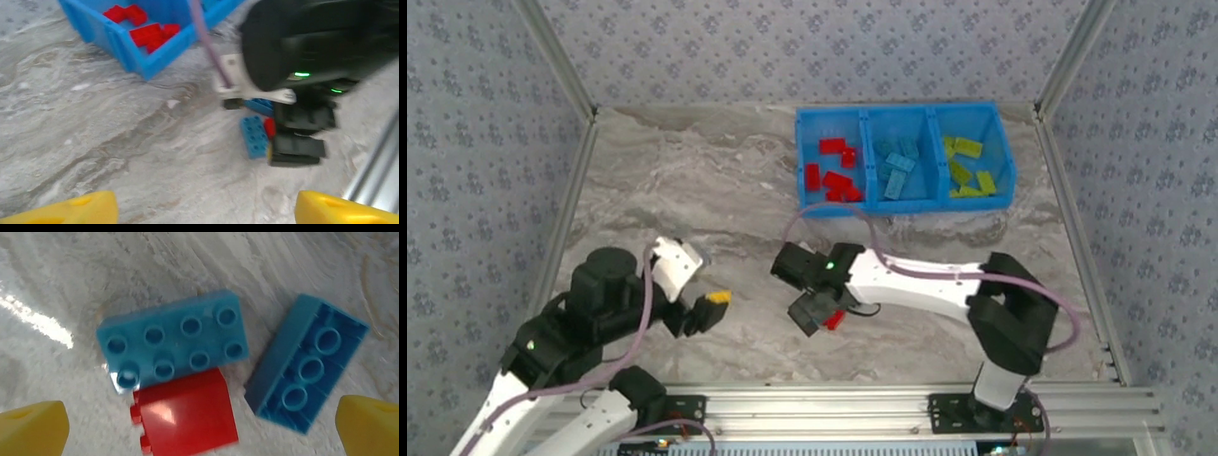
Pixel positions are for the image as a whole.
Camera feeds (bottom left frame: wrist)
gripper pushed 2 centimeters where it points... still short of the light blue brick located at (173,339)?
Yep.
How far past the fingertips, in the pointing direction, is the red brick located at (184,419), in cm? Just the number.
1.6
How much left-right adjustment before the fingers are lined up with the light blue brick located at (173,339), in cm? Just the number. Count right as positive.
-1.2
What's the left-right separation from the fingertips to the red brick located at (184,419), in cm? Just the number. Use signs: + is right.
-0.7
